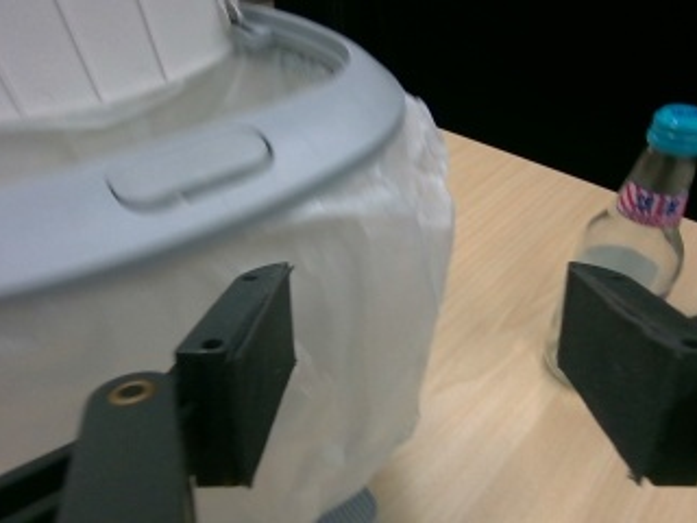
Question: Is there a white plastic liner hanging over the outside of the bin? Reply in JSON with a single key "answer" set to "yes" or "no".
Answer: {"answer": "yes"}

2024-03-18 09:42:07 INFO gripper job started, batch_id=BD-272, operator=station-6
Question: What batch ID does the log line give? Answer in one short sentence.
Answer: The batch ID is BD-272.

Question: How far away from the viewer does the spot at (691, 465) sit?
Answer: In camera coordinates, the spot at (691, 465) has a depth of 2.6 inches.

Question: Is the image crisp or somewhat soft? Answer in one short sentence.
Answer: The image is somewhat soft and slightly blurry.

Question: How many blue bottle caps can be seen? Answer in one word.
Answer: One

